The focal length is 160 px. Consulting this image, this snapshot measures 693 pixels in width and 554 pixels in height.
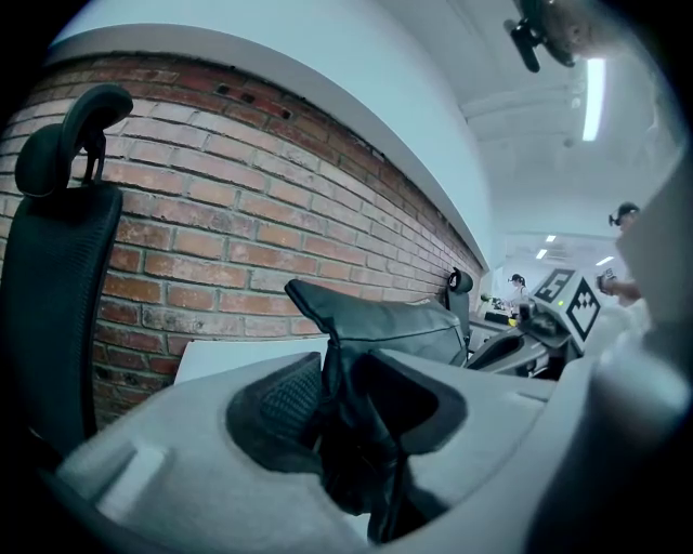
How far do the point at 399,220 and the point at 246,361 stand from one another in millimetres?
738

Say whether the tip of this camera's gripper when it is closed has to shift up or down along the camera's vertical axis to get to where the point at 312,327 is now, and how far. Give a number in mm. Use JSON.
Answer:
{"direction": "down", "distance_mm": 106}

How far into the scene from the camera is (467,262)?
1478 mm

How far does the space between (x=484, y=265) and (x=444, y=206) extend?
176.5cm

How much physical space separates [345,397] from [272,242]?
0.371m

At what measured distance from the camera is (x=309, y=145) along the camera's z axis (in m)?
0.393

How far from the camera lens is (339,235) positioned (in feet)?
1.621

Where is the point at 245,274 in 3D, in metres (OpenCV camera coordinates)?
(-0.234, 0.000, 0.346)

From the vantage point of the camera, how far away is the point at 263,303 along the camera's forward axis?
14.92 inches

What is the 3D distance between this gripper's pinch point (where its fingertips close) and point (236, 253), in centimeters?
35.1

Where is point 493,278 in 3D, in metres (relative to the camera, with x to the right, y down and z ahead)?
(2.301, 0.068, 2.041)

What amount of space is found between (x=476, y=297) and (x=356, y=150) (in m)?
2.655

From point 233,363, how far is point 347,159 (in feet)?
2.226

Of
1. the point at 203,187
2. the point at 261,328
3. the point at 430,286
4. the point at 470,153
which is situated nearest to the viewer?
the point at 203,187

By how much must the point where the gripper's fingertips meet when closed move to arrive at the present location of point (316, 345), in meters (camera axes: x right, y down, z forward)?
(-0.098, 0.168, 0.366)

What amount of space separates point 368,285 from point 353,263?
0.111 meters

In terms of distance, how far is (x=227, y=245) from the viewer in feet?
1.034

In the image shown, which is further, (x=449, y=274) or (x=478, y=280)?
(x=478, y=280)

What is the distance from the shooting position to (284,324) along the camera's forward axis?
417 millimetres

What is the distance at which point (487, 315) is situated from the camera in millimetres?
1330

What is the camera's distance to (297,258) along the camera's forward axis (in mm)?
421

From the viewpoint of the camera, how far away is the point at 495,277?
6.668ft

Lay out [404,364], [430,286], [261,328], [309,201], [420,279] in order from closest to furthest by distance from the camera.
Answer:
[404,364], [261,328], [309,201], [420,279], [430,286]

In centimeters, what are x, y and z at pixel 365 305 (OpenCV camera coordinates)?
(1.5, 2.5, 12.6)

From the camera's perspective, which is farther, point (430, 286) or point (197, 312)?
point (430, 286)

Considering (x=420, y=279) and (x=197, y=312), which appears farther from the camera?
(x=420, y=279)

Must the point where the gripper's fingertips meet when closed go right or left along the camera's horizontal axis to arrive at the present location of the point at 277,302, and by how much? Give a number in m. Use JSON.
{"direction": "left", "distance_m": 0.184}
